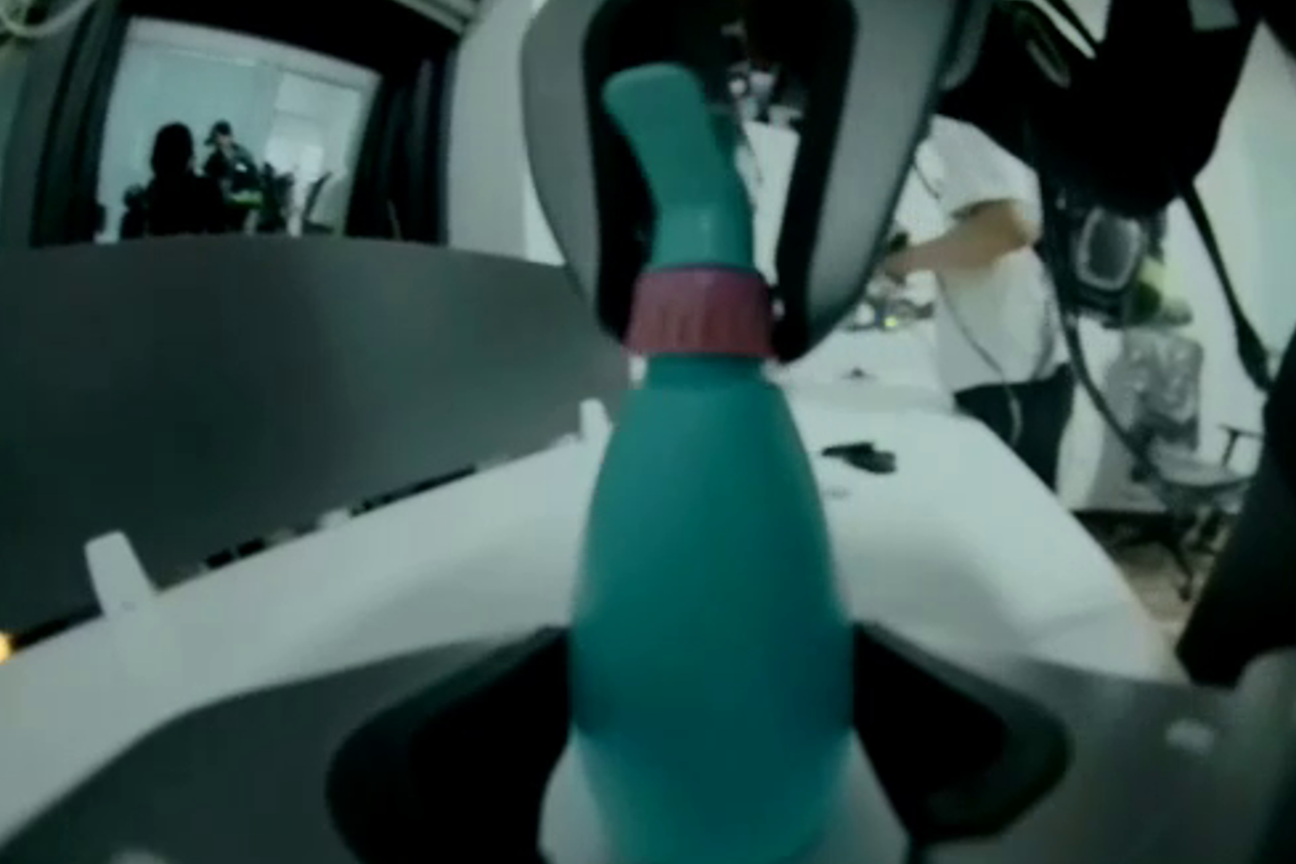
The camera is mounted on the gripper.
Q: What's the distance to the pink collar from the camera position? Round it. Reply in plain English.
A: About 7 cm.
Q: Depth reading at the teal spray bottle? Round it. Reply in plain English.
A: It's roughly 6 cm from the lens.
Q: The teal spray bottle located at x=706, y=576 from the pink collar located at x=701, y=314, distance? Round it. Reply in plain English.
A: approx 4 cm
